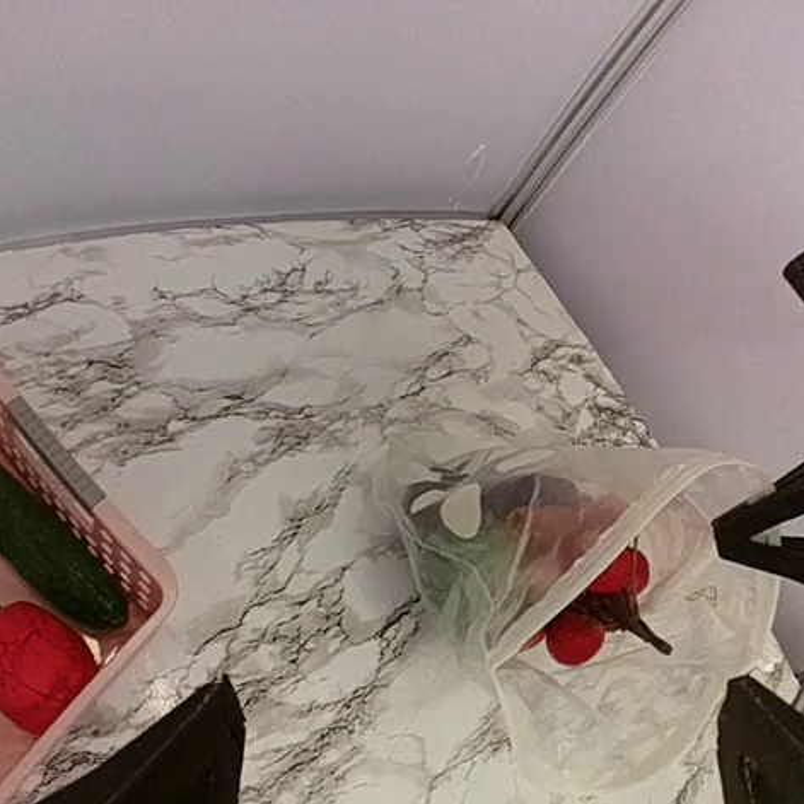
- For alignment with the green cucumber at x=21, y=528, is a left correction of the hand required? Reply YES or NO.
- YES
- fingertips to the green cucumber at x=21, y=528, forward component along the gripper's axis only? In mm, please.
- That'd be 142 mm.
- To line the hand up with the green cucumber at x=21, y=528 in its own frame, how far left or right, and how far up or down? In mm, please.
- Move the gripper 257 mm left and 73 mm down.
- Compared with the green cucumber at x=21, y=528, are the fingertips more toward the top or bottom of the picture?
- The fingertips are closer to the bottom edge than the green cucumber at x=21, y=528.
